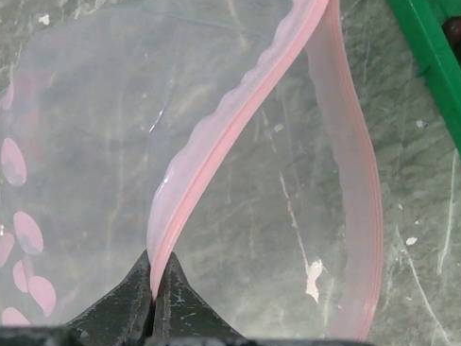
Forward gap along the tool axis between gripper tips and the bag at (128, 107)? Roughly is fine. Say it as you would aloud.
two hundred thirty-four millimetres
What's the left-right separation from the fingertips to the bag at (128, 107)? Roughly is fine. Say it as you would aloud.
left: forty-three millimetres
